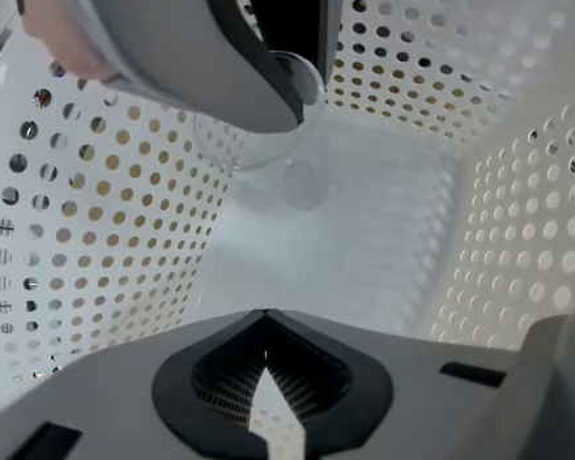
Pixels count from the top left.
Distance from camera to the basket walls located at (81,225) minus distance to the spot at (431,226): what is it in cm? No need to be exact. -9 cm
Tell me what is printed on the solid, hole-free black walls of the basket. The basket's walls are actually white and perforated with rows of round holes, and no print is visible on them.
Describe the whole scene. The view looks down into a white plastic basket with perforated walls and a smooth bottom. A grey and black gripper finger reaches in from the top beside a clear, see-through cup or glass, and more grey and black gripper parts fill the lower edge.
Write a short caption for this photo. Gripper with a clear cup in a white basket
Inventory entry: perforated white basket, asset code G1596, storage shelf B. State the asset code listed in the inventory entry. The asset code listed is G1596.
